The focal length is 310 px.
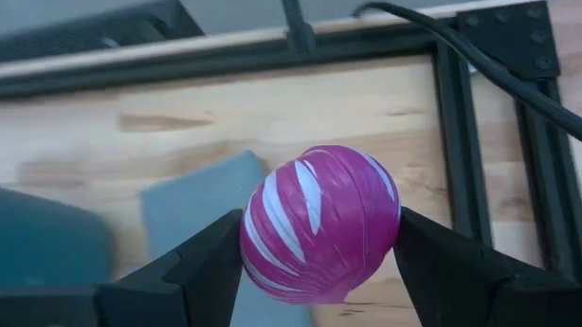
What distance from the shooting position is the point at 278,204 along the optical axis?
0.083 metres

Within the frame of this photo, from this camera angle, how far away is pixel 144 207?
241 mm

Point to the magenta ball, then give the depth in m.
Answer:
(321, 225), 0.080 m

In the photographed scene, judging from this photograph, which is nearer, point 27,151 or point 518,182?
point 518,182

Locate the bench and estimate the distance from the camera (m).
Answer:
(267,118), 0.273 m

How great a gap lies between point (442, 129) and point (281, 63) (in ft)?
0.476

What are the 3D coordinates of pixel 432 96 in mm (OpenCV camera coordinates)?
(113, -54, 247)

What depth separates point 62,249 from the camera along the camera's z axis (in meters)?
0.210

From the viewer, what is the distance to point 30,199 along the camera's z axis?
0.690 ft

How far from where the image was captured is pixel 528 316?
52 mm

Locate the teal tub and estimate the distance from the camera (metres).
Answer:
(36, 245), 0.192 metres

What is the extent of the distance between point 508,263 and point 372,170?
0.038m

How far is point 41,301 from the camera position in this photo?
0.115ft

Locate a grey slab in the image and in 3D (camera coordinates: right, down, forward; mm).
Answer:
(189,222), at (-79, 46, 238)

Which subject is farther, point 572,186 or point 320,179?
point 572,186

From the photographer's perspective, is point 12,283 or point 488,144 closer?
point 12,283

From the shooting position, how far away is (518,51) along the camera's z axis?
0.221 metres

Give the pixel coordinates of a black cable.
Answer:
[477,60]

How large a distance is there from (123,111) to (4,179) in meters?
0.152

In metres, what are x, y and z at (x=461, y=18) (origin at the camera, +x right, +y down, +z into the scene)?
(0.130, -0.111, 0.235)

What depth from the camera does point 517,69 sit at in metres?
0.219

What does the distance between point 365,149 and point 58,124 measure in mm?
315
